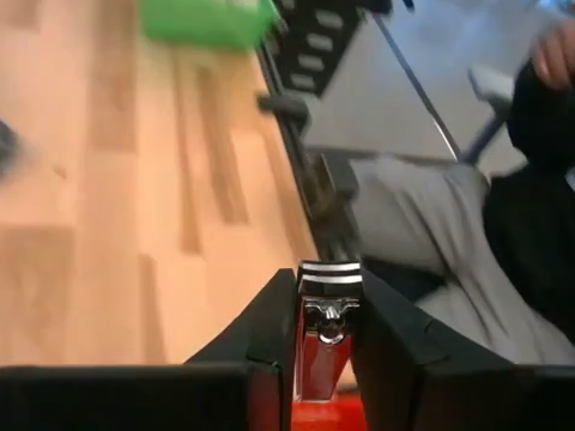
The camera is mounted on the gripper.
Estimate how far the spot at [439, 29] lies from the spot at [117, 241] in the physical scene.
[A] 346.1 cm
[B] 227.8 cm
A

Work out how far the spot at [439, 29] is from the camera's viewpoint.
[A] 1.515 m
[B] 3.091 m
B

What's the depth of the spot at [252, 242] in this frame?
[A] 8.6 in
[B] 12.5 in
B

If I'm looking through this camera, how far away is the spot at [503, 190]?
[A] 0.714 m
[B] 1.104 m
A

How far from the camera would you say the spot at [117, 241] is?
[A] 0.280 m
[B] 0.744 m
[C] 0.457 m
A

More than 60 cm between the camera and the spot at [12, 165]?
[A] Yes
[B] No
B

